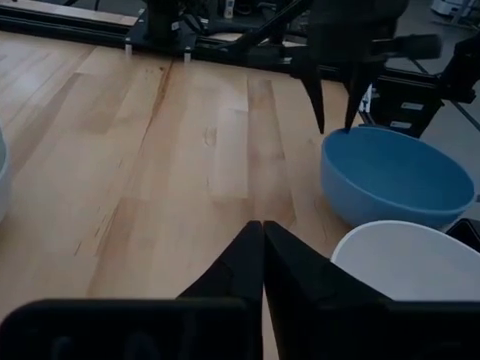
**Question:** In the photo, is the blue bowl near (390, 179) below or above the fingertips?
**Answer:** above

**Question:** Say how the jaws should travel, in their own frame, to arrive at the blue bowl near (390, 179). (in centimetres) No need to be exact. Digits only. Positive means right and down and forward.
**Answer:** [17, 7, 27]

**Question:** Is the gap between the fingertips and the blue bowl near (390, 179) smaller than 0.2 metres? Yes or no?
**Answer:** no

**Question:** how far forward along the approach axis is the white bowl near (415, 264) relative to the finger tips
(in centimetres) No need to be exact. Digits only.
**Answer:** 13

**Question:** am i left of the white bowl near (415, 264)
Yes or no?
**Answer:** yes

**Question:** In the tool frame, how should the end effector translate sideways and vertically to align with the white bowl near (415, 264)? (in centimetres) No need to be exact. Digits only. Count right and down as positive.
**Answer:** [14, 10]

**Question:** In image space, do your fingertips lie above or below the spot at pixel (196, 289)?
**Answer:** above

